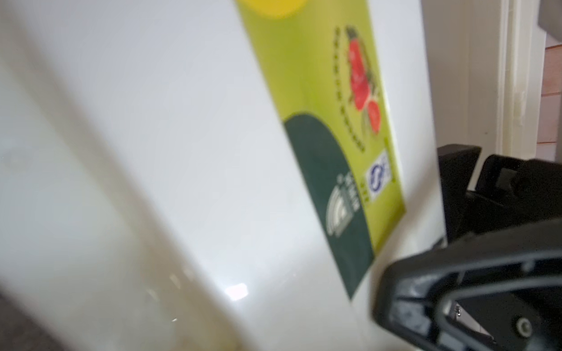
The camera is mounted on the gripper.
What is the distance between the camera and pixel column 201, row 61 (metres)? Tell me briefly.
Relative to the camera, pixel column 201, row 61 sits at a depth of 0.048 metres.
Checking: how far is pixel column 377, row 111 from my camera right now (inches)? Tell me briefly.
In this image, the depth of pixel column 377, row 111 is roughly 2.5 inches.
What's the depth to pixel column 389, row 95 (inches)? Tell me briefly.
In this image, the depth of pixel column 389, row 95 is roughly 2.6 inches.
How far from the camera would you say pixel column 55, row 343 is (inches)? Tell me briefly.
The camera is separated from pixel column 55, row 343 by 3.7 inches.
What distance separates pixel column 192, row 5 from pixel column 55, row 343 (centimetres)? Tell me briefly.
The distance from pixel column 192, row 5 to pixel column 55, row 343 is 10.4 centimetres.
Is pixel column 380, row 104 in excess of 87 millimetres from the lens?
No.
